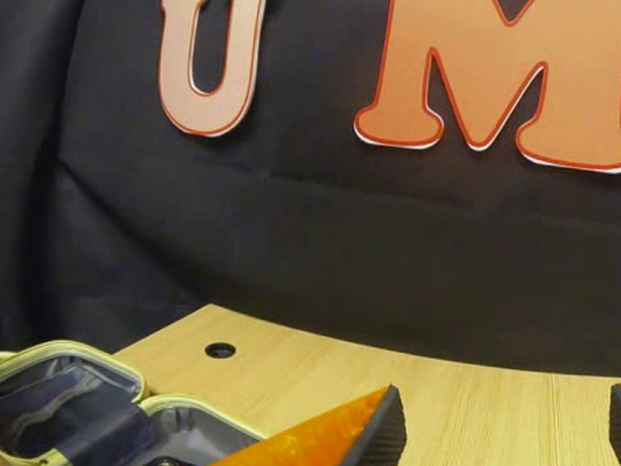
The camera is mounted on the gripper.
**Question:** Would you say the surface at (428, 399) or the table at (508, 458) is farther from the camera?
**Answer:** The surface at (428, 399).

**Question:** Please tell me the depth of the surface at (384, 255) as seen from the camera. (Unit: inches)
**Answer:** 23.5 in.

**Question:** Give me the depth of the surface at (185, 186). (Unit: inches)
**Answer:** 28.9 in.

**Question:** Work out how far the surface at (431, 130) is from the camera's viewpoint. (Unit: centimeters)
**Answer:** 49.3 cm.

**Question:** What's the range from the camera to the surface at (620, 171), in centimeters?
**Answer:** 39.4 cm.

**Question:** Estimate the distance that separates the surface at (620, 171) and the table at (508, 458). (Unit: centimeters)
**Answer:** 40.7 cm.

